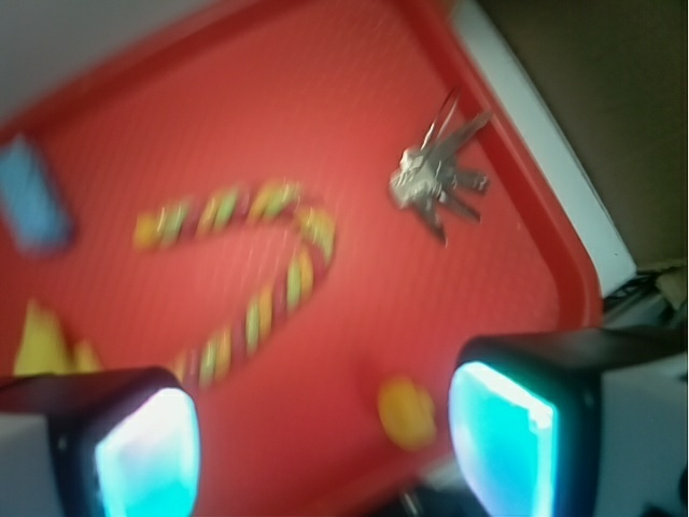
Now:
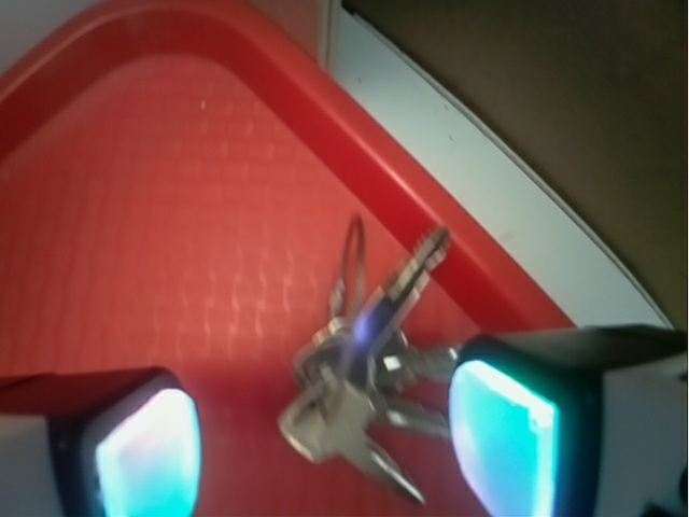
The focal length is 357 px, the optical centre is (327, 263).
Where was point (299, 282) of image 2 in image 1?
[410, 125]
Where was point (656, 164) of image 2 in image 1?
[605, 107]
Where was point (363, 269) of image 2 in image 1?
[443, 127]
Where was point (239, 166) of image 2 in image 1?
[392, 60]
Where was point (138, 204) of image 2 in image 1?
[336, 65]
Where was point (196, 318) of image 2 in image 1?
[355, 127]
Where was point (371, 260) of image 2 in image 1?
[449, 124]
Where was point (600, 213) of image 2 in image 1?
[577, 137]
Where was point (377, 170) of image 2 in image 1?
[465, 77]
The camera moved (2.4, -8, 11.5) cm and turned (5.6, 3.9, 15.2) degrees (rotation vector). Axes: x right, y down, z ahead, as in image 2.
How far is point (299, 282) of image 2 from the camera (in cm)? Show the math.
In image 1: (410, 125)
Lens distortion: small
Without the rotation = (410, 125) rotated by (-5.6, -3.9, -15.2) degrees = (350, 152)
Parallax in y = 152 − 282 = -130 px
Pixels from centre = 152 − 263 = -111 px
Depth = (focal length × move down − pixels from centre × move ahead) ÷ parallax = (357 × (-8) − (-111) × 11.5) ÷ (-130) = (-2856 − (-1276.5)) ÷ (-130) = -1579.5 ÷ (-130) = 12.2 cm
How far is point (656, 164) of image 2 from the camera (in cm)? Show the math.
In image 1: (605, 107)
Lens distortion: too large to triangulate
Estimated depth ≈ 9.5 cm
